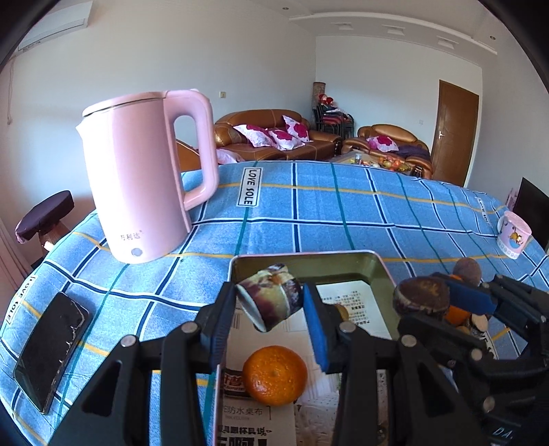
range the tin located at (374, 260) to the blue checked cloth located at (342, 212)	5.8 inches
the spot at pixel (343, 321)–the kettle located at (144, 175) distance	9.6 inches
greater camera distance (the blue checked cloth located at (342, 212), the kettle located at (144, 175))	the blue checked cloth
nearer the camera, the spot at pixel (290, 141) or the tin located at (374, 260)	the tin located at (374, 260)
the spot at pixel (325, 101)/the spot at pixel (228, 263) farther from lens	the spot at pixel (325, 101)
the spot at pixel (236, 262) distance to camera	7.7 inches
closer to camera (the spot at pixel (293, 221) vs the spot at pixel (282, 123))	the spot at pixel (293, 221)
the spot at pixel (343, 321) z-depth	3.2 inches
